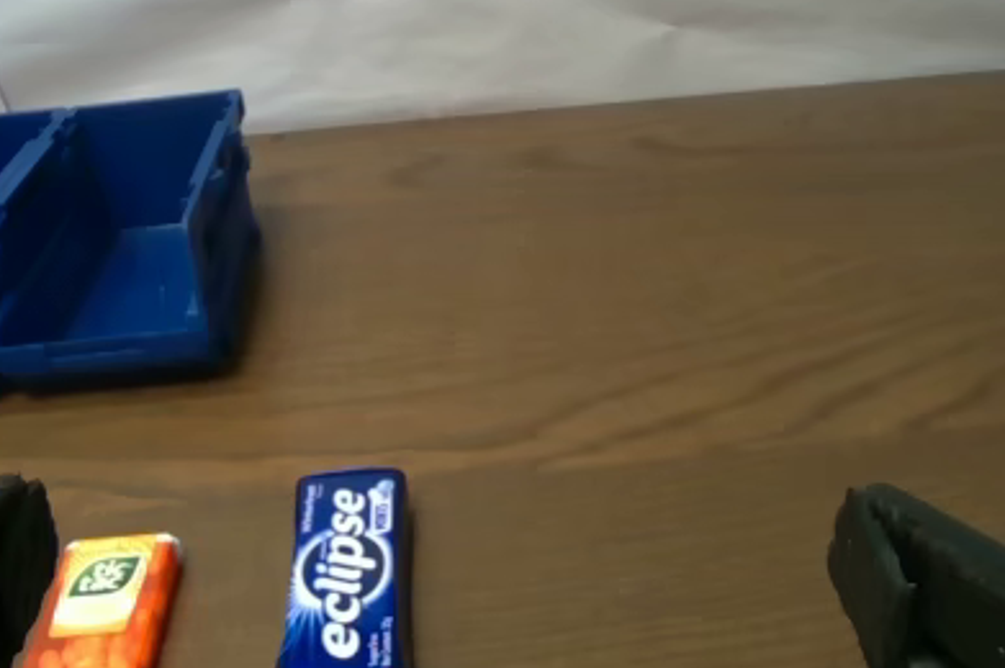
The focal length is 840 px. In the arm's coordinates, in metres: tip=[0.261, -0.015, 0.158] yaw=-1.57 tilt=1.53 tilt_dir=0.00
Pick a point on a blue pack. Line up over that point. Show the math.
Blue pack: pixel (348, 574)
Going straight down, the gripper lands: below the picture
Error right in the picture ≈ -0.045 m
Error up in the picture ≈ 0.098 m
Picture right, in the arm's axes = (cos(yaw), sin(yaw)) = (cos(-1.57), sin(-1.57)) = (0.001, -1.000)
Picture up, in the arm's axes = (-sin(yaw), cos(yaw)) = (1.000, 0.001)
Move = error right × picture right + error up × picture up = -0.045 × (0.001, -1.000) + 0.098 × (1.000, 0.001) = (0.098, 0.045) m
Goal = tip + move = (0.261, -0.015) + (0.098, 0.045) = (0.359, 0.030) m
Distance to move = √(0.098² + 0.045²) = 0.108 m
Lined up to begin with (within 0.02 m)? 0.108 ≥ 0.02, so no
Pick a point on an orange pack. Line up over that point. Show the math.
Orange pack: pixel (104, 617)
Going straight down, the gripper lands: below the picture
Error right in the picture ≈ -0.122 m
Error up in the picture ≈ 0.090 m
Picture right, in the arm's axes = (cos(yaw), sin(yaw)) = (cos(-1.57), sin(-1.57)) = (0.001, -1.000)
Picture up, in the arm's axes = (-sin(yaw), cos(yaw)) = (1.000, 0.001)
Move = error right × picture right + error up × picture up = -0.122 × (0.001, -1.000) + 0.090 × (1.000, 0.001) = (0.090, 0.122) m
Goal = tip + move = (0.261, -0.015) + (0.090, 0.122) = (0.351, 0.107) m
Distance to move = √(0.090² + 0.122²) = 0.152 m
Lined up to begin with (within 0.02 m)? 0.152 ≥ 0.02, so no
